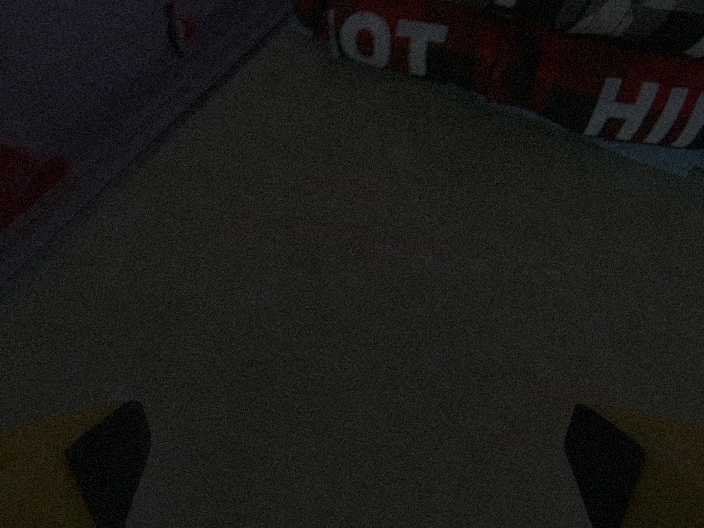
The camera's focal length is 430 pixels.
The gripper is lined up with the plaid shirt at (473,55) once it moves 6.5 centimetres right and 5.6 centimetres up.
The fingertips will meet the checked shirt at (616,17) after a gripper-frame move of 12.9 centimetres right, 7.6 centimetres up and 18.4 centimetres forward.
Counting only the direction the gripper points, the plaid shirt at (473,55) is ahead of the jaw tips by 21.0 centimetres.
